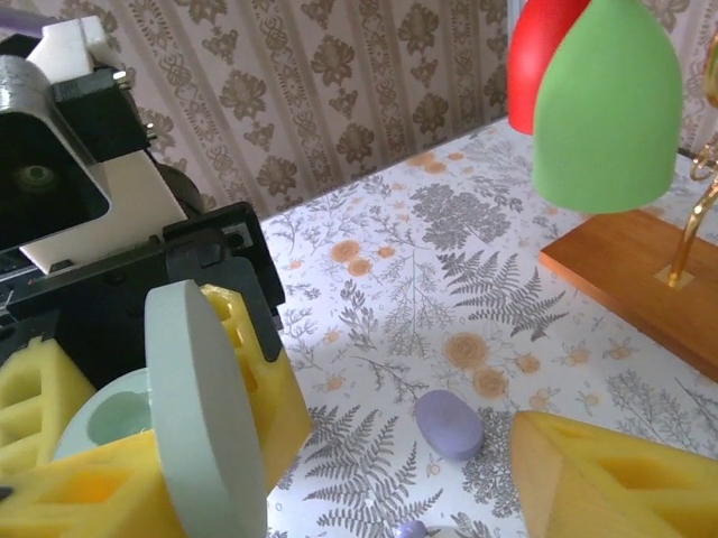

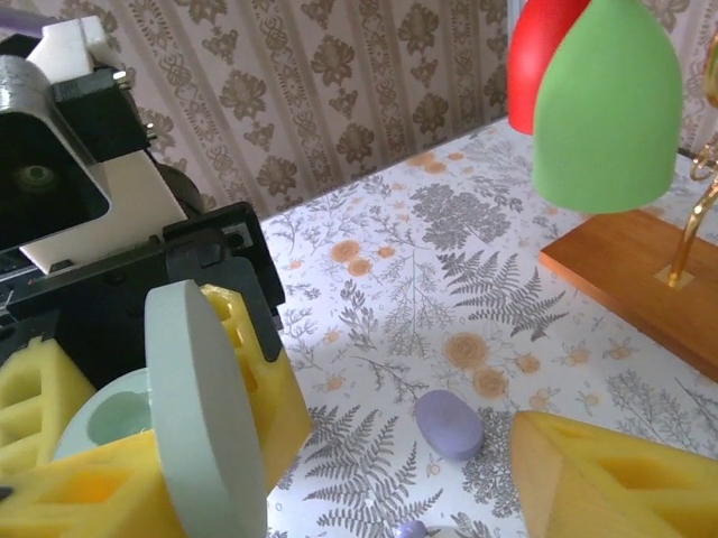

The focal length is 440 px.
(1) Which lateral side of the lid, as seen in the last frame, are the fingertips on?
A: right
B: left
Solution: A: right
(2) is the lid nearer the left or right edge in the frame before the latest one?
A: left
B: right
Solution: A: left
